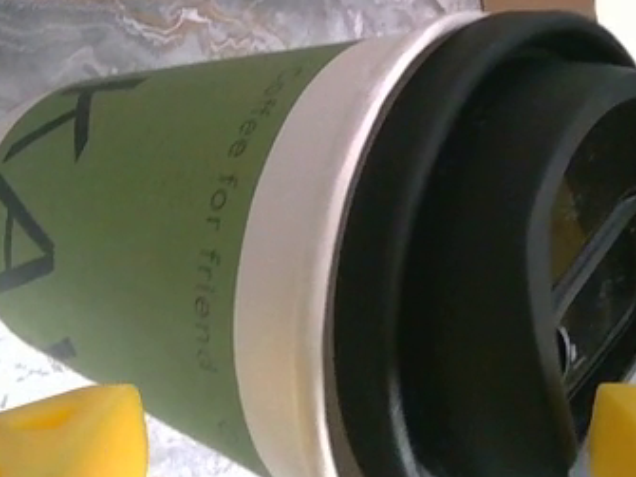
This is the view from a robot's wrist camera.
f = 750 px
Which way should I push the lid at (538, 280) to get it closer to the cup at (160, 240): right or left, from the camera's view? left
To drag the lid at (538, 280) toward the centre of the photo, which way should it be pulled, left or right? left
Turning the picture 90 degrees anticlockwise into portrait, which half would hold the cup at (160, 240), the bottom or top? bottom
